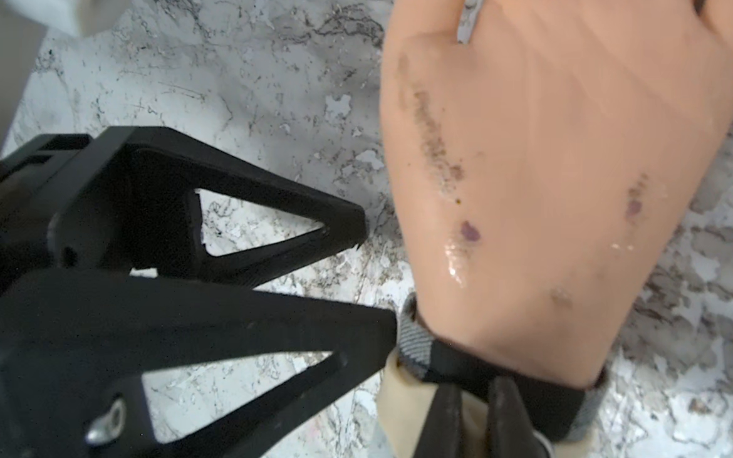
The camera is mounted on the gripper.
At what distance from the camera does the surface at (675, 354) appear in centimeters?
10.7 centimetres
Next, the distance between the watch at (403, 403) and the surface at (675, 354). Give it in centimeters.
7.7 centimetres
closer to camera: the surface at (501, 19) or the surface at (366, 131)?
the surface at (501, 19)
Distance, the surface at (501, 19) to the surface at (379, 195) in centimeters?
9.2 centimetres
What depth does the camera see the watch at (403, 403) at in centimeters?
10.4 centimetres
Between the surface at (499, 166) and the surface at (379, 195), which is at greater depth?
the surface at (379, 195)
